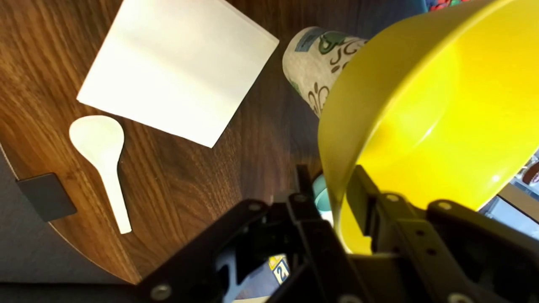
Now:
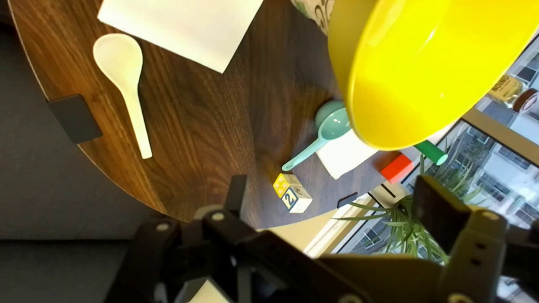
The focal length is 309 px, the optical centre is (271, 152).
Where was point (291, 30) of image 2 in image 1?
[286, 105]
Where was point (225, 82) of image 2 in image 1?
[214, 156]
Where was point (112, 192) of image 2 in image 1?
hidden
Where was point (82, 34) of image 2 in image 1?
[59, 114]
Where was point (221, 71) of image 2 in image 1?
[210, 146]
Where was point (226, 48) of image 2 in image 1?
[216, 124]
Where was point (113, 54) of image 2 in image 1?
[91, 134]
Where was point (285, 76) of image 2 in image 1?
[280, 148]
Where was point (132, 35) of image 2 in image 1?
[114, 114]
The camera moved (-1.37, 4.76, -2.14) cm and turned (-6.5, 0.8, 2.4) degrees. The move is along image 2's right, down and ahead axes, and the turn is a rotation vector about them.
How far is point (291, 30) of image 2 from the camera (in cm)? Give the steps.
Match in image 1: (286, 105)
Lens distortion: small
Without the rotation = (286, 105) rotated by (6.5, -0.8, -2.4) degrees = (279, 68)
Shift in y = 68 - 30 = 38 px
Pixels from centre = 68 - 152 = -84 px
Depth = (focal length * move down - pixels from centre * move ahead) / shift = (309 * 4.76 - (-84) * (-2.14)) / 38 = (1470.84 - 179.76) / 38 = 1291.08 / 38 = 34.0 cm
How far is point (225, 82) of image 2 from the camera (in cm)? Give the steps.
Match in image 1: (214, 156)
Lens distortion: small
Without the rotation = (214, 156) rotated by (6.5, -0.8, -2.4) degrees = (209, 123)
Shift in y = 123 - 82 = 41 px
Pixels from centre = 123 - 152 = -29 px
Depth = (focal length * move down - pixels from centre * move ahead) / shift = (309 * 4.76 - (-29) * (-2.14)) / 41 = (1470.84 - 62.06) / 41 = 1408.78 / 41 = 34.4 cm
